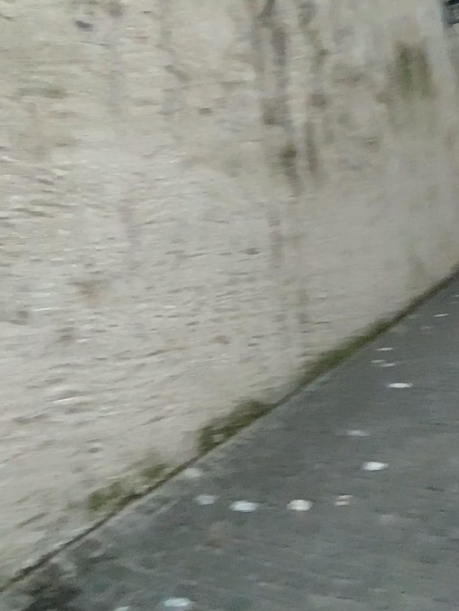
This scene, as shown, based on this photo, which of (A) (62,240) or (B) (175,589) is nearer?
(B) (175,589)

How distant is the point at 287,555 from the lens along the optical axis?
8.50 feet

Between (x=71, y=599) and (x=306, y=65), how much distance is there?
390 centimetres

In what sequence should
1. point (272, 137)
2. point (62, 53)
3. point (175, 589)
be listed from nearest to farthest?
point (175, 589), point (62, 53), point (272, 137)

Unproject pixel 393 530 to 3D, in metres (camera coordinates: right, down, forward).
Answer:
(0.66, 0.91, 2.73)

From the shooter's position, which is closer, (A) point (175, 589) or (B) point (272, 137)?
(A) point (175, 589)

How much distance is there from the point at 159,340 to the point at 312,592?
1387 mm

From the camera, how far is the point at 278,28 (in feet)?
14.8

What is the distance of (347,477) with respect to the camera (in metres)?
3.24

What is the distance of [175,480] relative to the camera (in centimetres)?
328

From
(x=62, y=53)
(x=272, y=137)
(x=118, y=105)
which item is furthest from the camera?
(x=272, y=137)

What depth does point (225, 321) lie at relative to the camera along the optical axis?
3757mm

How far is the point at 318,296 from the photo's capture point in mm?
4828

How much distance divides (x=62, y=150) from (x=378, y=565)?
81.9 inches

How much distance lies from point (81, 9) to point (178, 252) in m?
1.24

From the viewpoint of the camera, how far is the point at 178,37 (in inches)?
140

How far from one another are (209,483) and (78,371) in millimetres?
911

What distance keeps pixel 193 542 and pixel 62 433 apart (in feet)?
2.27

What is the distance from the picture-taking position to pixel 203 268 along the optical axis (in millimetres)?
3618

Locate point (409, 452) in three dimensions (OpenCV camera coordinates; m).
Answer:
(0.93, 0.76, 3.48)

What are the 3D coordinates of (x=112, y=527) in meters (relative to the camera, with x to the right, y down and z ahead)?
(-0.50, 0.94, 2.84)

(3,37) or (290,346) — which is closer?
(3,37)

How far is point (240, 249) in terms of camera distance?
3.96 m
